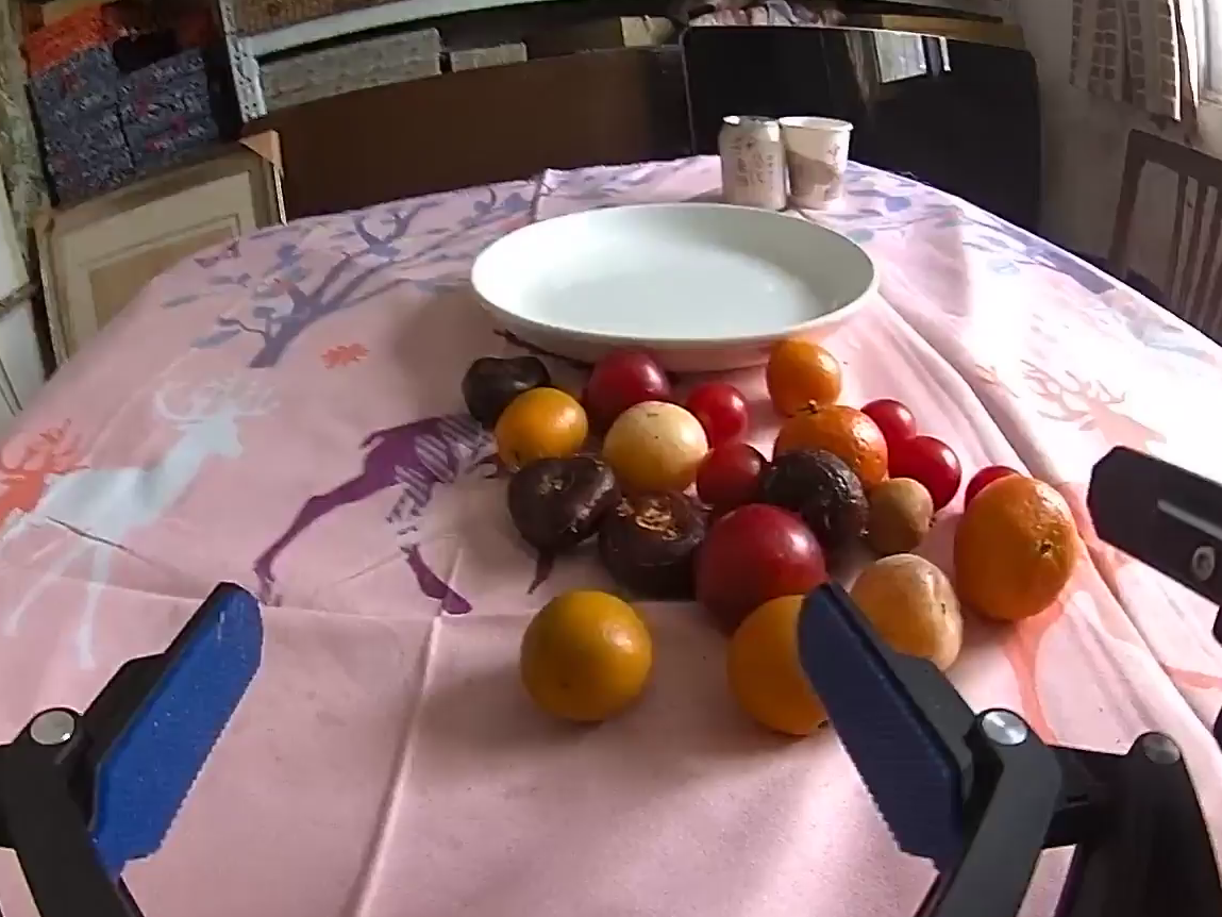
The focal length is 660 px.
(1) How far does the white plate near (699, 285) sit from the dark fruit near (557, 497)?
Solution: approx. 24.6 cm
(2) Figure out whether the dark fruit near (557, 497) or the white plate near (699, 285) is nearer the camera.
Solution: the dark fruit
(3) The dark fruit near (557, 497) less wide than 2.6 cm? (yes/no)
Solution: no
